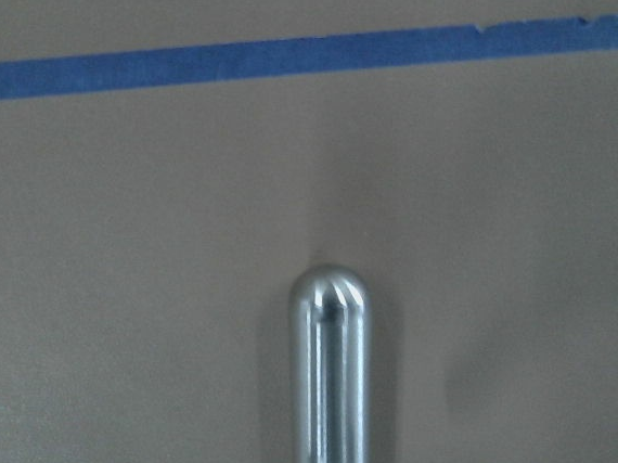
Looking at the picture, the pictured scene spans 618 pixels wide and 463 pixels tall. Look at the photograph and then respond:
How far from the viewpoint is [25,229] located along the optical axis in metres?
0.150

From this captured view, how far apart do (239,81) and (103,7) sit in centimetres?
4.1

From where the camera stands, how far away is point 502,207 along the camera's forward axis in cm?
16.0

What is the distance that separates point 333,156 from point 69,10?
0.082 m

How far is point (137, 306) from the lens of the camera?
0.519 ft

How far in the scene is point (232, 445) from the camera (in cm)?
17.3

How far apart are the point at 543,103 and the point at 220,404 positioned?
14.1 cm

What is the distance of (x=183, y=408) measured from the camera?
6.62 inches

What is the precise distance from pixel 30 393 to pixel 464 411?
14.7 cm

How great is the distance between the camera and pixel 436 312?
0.167 m

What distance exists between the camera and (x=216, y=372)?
16.6 centimetres

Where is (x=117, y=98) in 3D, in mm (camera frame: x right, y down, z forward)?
(-54, -38, 143)

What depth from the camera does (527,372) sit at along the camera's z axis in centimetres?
17.5

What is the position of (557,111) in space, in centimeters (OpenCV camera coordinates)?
(7.5, -3.7, 15.4)

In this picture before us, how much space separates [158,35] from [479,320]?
133 millimetres

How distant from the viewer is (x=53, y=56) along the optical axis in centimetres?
13.9

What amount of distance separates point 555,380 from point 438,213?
0.076m

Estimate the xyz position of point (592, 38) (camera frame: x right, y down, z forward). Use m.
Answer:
(0.084, -0.057, 0.150)
